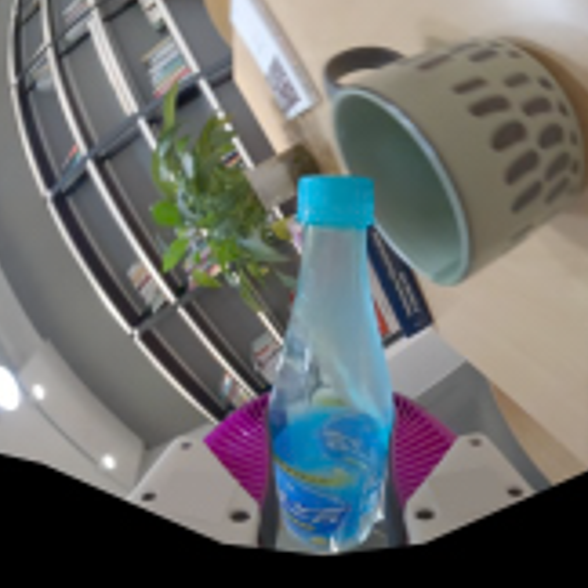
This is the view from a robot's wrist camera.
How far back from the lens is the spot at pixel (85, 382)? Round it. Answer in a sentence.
The camera sees the spot at pixel (85, 382) at a depth of 2.3m.
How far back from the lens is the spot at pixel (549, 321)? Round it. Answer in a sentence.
The camera sees the spot at pixel (549, 321) at a depth of 0.2m.
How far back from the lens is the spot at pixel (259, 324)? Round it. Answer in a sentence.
The camera sees the spot at pixel (259, 324) at a depth of 2.3m.
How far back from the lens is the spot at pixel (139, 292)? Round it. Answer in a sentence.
The camera sees the spot at pixel (139, 292) at a depth of 1.9m.
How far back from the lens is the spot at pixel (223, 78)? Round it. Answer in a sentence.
The camera sees the spot at pixel (223, 78) at a depth of 1.6m.
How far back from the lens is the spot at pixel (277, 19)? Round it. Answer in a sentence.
The camera sees the spot at pixel (277, 19) at a depth of 0.3m.
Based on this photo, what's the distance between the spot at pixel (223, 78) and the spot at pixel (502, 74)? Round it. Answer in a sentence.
Taking depth into account, the spot at pixel (223, 78) and the spot at pixel (502, 74) are 2.1m apart.
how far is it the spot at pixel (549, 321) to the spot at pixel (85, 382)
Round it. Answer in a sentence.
Between the spot at pixel (549, 321) and the spot at pixel (85, 382), the distance is 3.1m.
